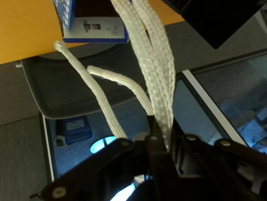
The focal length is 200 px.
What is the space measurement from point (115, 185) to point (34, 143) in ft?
8.22

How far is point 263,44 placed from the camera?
3183mm

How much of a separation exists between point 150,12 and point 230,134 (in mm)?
2546

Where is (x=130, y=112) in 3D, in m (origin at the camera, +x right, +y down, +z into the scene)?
(-0.050, 0.197, 3.302)

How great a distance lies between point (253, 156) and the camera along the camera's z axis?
0.11 metres

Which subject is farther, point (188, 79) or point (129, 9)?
point (188, 79)

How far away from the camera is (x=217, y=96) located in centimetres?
302.8

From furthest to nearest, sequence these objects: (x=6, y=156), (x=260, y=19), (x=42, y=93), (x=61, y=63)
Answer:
(x=6, y=156), (x=260, y=19), (x=61, y=63), (x=42, y=93)

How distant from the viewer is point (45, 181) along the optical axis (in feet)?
6.73

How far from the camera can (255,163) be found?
0.347 feet

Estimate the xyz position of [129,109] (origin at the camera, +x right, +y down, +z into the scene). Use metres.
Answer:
(-0.062, 0.140, 3.228)

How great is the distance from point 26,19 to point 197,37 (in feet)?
7.36

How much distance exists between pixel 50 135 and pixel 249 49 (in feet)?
10.10

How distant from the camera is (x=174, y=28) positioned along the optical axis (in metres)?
2.24

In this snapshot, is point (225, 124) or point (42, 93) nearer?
point (42, 93)

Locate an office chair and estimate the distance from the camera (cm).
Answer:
[64,90], 76.8 cm

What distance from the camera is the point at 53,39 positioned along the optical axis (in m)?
0.70

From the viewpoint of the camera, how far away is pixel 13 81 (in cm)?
200.2
